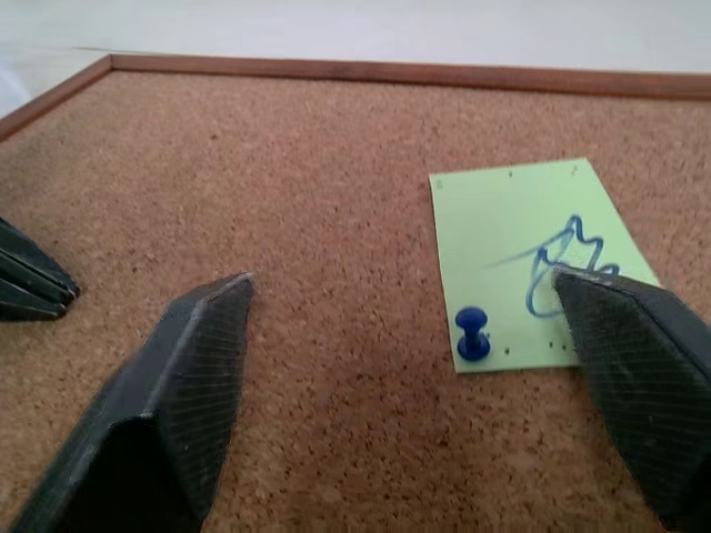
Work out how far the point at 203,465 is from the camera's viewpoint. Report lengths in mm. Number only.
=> 71
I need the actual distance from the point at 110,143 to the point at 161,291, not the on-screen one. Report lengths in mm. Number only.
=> 105
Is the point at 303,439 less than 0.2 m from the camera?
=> Yep
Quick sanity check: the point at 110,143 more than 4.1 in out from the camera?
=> Yep
